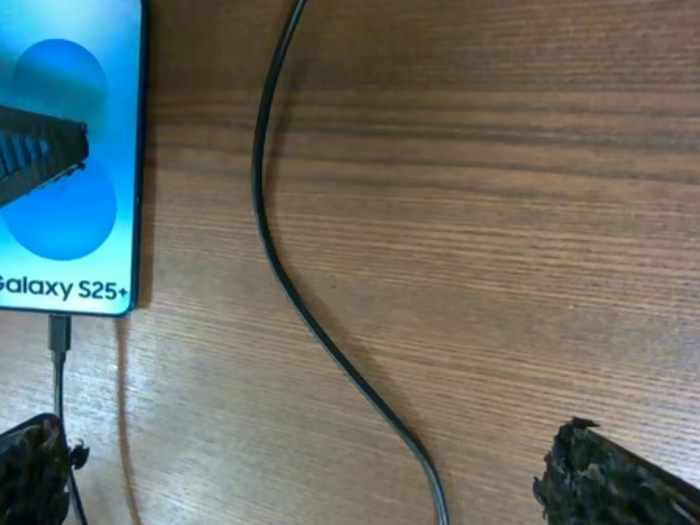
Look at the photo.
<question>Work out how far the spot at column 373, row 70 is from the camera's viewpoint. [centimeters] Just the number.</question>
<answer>20.2</answer>
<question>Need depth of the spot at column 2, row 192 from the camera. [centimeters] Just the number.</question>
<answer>20.2</answer>
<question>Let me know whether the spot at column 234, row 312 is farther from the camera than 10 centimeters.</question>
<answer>yes</answer>
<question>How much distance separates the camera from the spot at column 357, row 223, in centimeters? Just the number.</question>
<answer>21.0</answer>
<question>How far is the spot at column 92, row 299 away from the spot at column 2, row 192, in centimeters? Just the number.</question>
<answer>7.1</answer>
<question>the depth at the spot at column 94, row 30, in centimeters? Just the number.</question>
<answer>23.2</answer>
